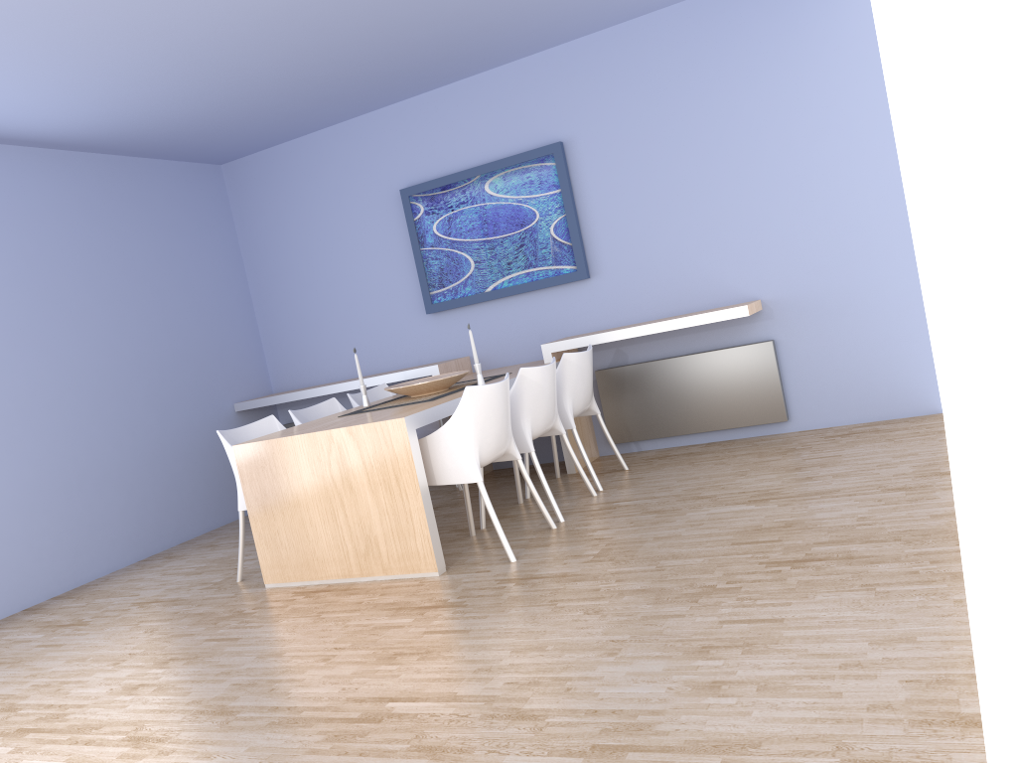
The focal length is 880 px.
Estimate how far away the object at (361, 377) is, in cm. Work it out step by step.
Edge pixels: (355, 348), (366, 407)
True size ≈ 34.6 cm
Size in pixels = √((366 − 355)² + (407 − 348)²) = 60 px
Distance = focal length × true size ÷ size in pixels = 880 × 34.6 ÷ 60 = 507.5 cm
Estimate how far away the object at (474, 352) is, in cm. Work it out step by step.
Edge pixels: (468, 326), (481, 385)
True size ≈ 32.8 cm
Size in pixels = √((481 − 468)² + (385 − 326)²) = 60 px
Distance = focal length × true size ÷ size in pixels = 880 × 32.8 ÷ 60 = 481.1 cm
